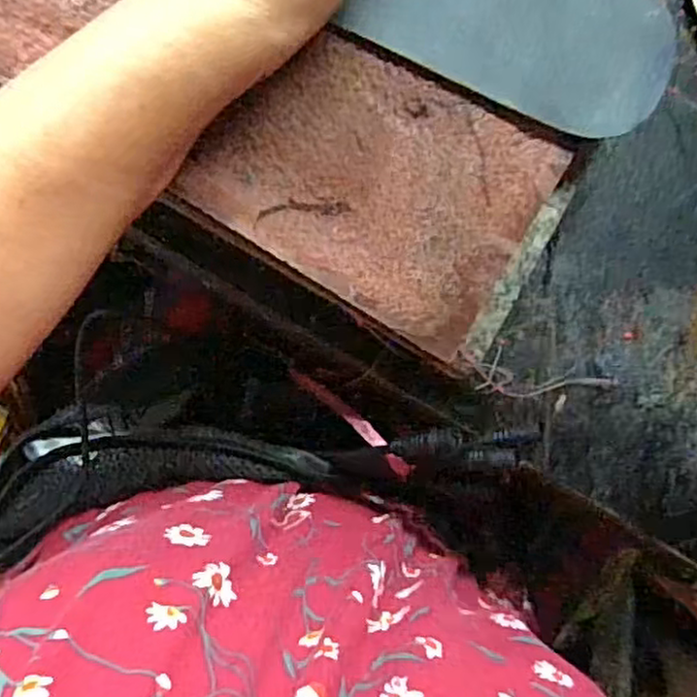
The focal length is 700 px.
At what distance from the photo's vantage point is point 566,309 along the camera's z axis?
13.90 inches

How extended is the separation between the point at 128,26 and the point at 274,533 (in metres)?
0.20

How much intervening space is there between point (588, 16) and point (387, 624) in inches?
10.25

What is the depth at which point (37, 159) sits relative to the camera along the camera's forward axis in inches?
8.65

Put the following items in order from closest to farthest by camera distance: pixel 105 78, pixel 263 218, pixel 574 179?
pixel 105 78 → pixel 263 218 → pixel 574 179

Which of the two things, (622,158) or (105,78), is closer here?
(105,78)

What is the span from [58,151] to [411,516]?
0.24 metres

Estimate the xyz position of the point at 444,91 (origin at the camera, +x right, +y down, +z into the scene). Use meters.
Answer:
(0.038, -0.103, 0.300)

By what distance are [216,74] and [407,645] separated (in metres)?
0.21

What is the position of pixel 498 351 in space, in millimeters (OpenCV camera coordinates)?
(71, 4, 345)

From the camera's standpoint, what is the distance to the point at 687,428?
0.36 meters

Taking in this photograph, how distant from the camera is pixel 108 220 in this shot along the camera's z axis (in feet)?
0.81

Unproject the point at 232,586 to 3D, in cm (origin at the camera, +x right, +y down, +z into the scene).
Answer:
(-4.3, 8.8, 24.6)

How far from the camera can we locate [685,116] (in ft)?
1.20

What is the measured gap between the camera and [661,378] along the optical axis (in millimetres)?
360

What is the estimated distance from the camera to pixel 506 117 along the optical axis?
30.7cm

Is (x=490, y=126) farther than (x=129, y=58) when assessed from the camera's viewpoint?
Yes

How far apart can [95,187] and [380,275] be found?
116mm

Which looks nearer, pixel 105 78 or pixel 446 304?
pixel 105 78

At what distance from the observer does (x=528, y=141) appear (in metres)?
0.31

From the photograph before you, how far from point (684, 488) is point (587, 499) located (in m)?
0.05

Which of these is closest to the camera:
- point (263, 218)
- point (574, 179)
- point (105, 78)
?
point (105, 78)

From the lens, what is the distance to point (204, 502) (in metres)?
0.31
